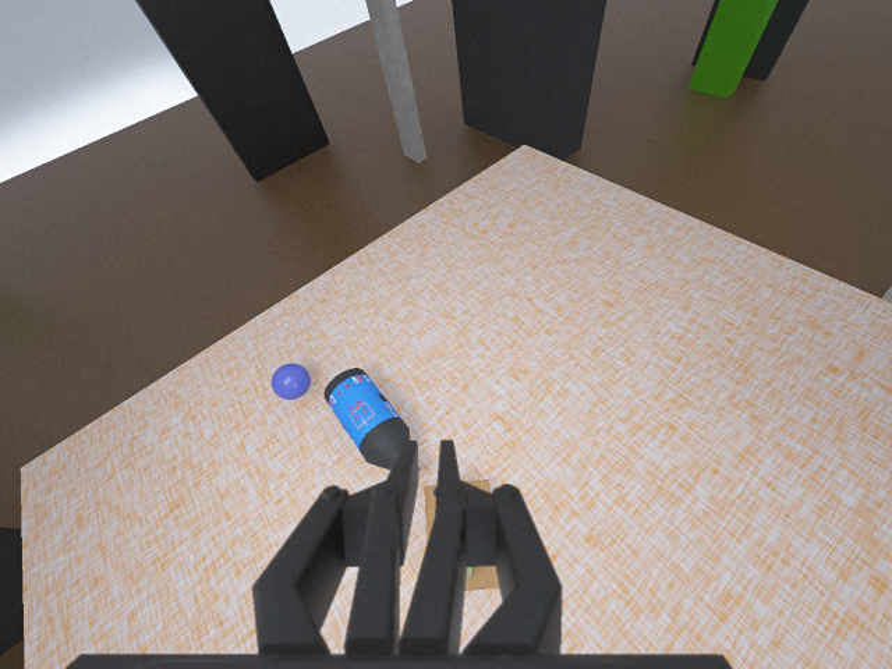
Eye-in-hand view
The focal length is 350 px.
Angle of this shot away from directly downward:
34 degrees
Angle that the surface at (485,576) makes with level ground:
0 degrees
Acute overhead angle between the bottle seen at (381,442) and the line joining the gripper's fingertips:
51 degrees
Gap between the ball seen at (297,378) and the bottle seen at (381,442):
0.050 m
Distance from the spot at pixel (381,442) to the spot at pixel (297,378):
0.183 m
